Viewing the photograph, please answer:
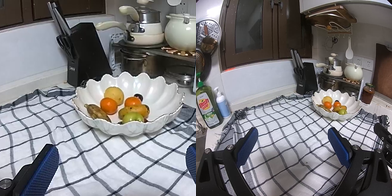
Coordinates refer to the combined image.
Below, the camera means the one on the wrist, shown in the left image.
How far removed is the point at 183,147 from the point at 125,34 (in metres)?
0.516

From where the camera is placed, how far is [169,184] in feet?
0.919

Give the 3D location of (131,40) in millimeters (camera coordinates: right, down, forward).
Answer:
(128, -227, 695)

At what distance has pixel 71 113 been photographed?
532 millimetres

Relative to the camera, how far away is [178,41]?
57.5cm

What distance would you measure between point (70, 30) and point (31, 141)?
0.416 m

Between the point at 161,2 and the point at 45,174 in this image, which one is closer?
the point at 45,174

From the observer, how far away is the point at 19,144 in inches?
16.60

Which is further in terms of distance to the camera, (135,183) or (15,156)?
(15,156)

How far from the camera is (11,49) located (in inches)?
23.90

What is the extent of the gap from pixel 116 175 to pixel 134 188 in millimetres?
45

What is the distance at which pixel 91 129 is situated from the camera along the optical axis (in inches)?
17.99

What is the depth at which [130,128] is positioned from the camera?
0.358m

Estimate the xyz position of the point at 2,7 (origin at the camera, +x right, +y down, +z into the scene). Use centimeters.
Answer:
(-38.3, -34.4, 58.2)

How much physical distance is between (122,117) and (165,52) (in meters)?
0.308

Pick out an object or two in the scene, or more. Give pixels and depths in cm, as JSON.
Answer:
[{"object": "white scalloped bowl", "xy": [158, 92], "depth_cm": 53.5}, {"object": "yellow round fruit", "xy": [114, 95], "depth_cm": 50.5}, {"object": "mango", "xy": [137, 110], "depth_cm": 42.7}, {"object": "brownish banana", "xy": [97, 111], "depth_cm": 44.6}, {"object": "checked cloth", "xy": [107, 175], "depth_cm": 32.1}]

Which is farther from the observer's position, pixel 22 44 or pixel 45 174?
pixel 22 44

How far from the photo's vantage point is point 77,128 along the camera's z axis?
0.464 meters
